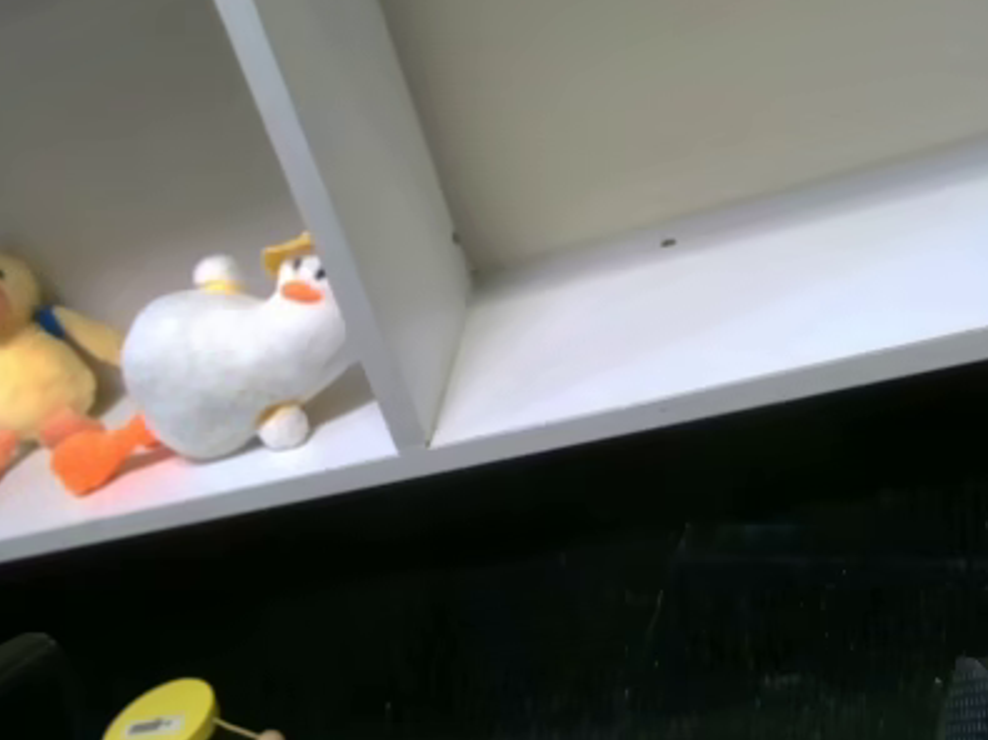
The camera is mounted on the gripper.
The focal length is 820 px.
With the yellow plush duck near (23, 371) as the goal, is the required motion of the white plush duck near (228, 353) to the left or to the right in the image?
Left
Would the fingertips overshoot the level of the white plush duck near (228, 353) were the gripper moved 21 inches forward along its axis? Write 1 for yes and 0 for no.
1
